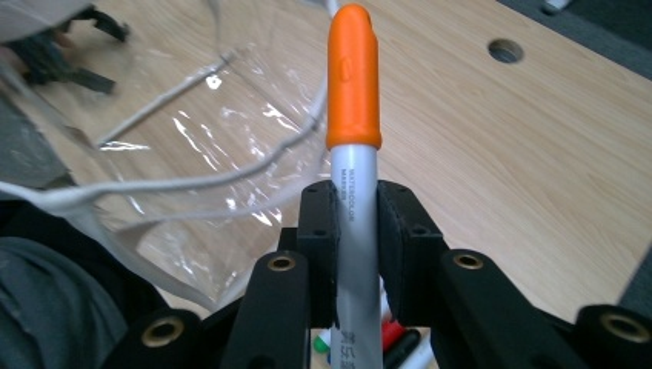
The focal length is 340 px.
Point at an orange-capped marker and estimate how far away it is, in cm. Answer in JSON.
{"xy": [354, 111], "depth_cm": 12.4}
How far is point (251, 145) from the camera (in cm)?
38.2
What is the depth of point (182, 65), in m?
0.440
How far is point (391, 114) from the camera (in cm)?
40.6
